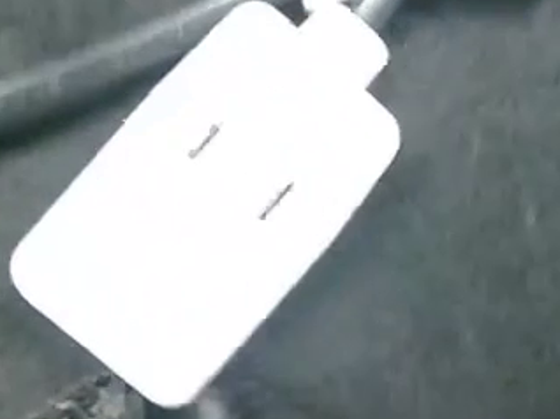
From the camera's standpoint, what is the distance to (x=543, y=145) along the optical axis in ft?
0.436

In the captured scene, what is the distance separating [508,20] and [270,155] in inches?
1.91

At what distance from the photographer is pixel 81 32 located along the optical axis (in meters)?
0.122

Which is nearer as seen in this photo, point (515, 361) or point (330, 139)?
point (330, 139)

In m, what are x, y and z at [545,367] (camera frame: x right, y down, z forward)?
(0.043, 0.026, 0.135)

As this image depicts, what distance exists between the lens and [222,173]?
0.343 ft

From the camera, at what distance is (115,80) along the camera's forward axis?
0.402 feet

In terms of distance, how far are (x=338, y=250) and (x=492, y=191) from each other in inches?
1.03

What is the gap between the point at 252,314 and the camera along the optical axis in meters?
0.104

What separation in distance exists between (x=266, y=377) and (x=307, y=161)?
1.56 inches

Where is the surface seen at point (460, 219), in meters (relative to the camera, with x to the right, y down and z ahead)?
(0.029, 0.002, 0.132)

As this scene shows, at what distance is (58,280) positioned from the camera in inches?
3.99

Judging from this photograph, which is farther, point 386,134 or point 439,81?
point 439,81

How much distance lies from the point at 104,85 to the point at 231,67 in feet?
0.083

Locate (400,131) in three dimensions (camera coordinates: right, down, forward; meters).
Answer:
(0.019, -0.012, 0.130)

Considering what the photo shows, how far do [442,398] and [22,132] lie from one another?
0.080 meters

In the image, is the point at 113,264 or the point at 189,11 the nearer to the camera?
the point at 113,264

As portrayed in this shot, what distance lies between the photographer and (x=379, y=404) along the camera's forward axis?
0.131m

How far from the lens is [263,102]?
0.108m

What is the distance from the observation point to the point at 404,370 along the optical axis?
0.132 m

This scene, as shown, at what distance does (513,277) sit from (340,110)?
0.045m
